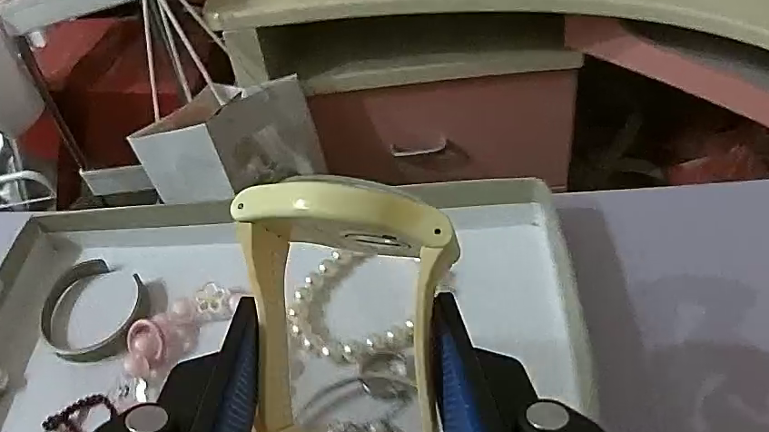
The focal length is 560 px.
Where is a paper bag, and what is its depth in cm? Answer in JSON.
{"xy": [230, 141], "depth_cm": 56.3}
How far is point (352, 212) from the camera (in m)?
0.109
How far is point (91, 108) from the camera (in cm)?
62.7
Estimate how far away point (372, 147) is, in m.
0.671
